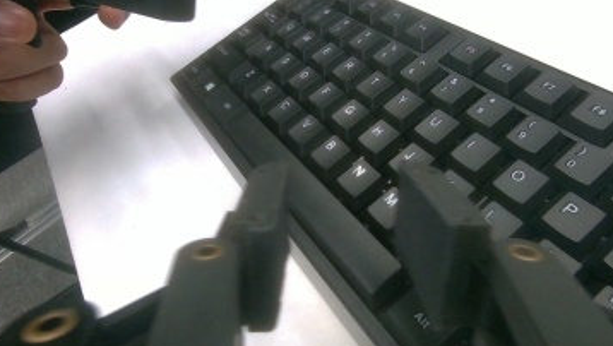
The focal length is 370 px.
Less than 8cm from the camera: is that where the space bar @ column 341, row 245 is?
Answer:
No
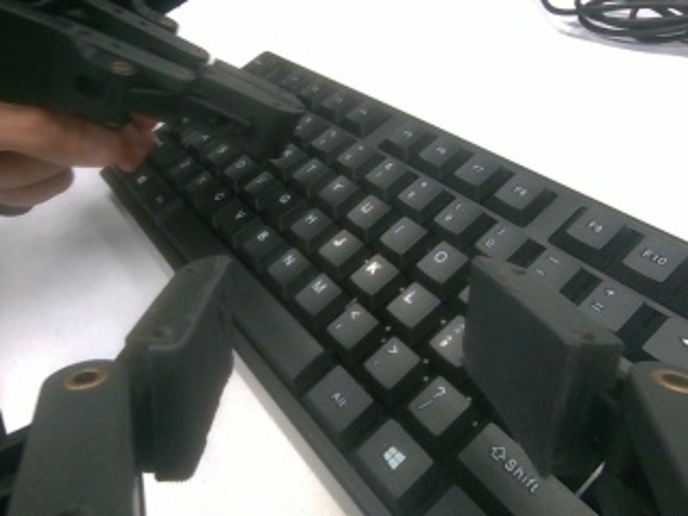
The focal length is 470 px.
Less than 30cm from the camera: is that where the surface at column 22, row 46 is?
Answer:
Yes
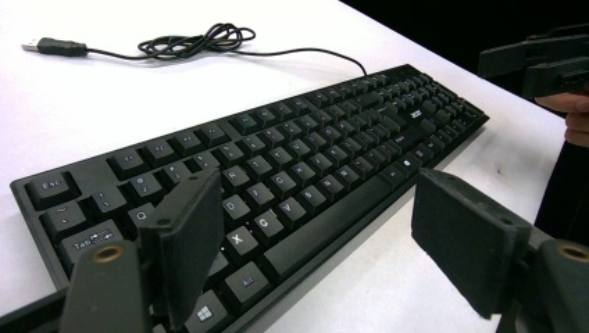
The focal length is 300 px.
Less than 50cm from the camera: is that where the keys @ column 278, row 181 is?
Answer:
Yes
